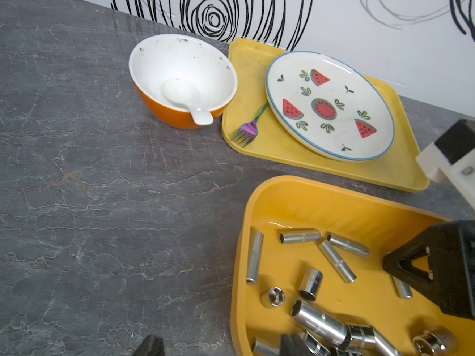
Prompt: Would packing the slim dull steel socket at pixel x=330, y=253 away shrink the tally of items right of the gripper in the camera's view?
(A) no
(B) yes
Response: B

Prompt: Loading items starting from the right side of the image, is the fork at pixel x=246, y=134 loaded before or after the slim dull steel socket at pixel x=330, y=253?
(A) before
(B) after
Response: B

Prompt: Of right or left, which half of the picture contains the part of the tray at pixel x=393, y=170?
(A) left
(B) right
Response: B

